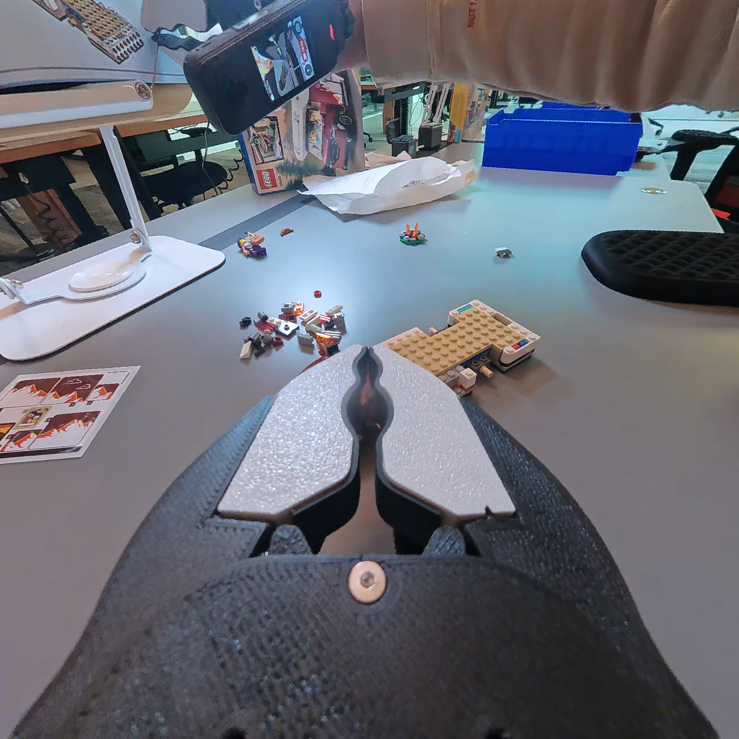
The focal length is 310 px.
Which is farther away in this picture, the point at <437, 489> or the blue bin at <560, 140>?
blue bin at <560, 140>
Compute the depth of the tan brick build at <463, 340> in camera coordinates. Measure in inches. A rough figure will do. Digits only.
9
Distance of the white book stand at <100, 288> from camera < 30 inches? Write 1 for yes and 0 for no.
1
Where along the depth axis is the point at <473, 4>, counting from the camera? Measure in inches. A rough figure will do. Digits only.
9
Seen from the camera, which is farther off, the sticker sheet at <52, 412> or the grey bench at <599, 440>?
sticker sheet
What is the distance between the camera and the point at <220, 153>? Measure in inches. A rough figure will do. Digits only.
81
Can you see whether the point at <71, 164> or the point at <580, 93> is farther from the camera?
point at <71, 164>
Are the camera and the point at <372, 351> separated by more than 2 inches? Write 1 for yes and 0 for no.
1
